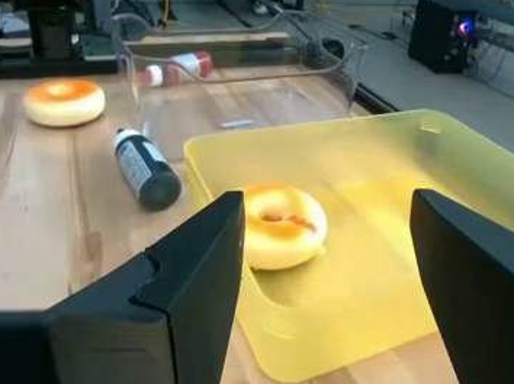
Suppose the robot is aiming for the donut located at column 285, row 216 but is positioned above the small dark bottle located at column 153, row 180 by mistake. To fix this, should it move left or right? right
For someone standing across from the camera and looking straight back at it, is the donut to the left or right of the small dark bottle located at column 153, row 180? left
